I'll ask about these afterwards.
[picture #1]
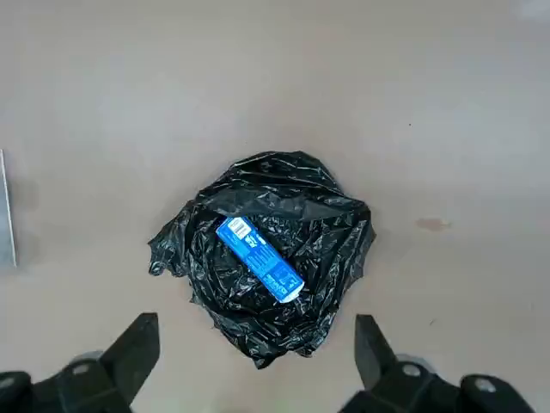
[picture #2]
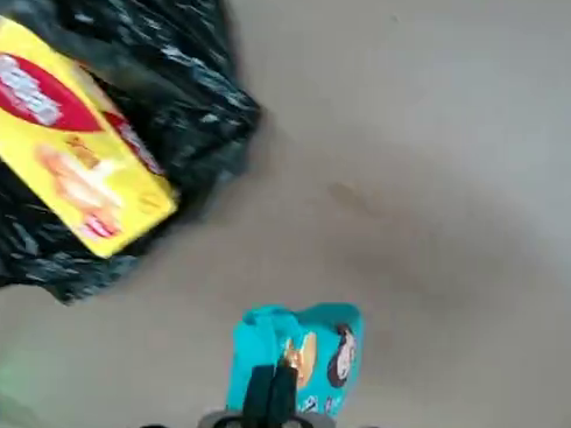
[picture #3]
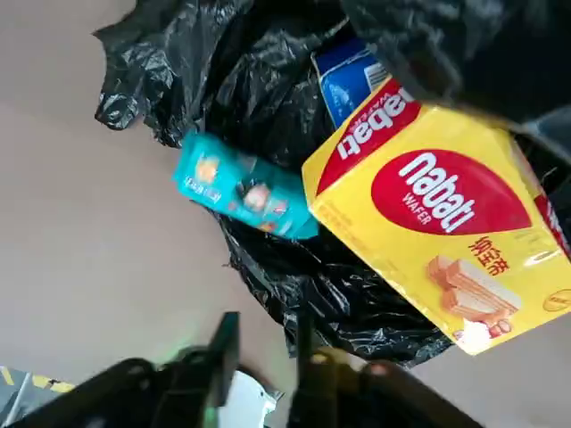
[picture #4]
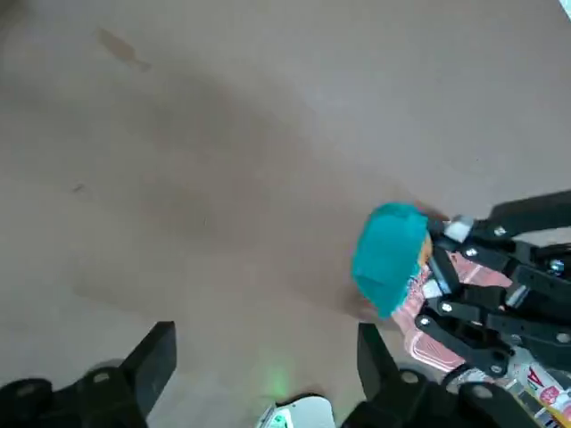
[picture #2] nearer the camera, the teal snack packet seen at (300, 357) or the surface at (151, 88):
teal snack packet seen at (300, 357)
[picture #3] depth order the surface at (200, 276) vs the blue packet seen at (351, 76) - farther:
surface at (200, 276)
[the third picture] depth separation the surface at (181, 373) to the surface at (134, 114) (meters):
0.16
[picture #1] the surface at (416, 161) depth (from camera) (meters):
0.62
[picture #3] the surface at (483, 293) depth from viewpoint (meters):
0.23
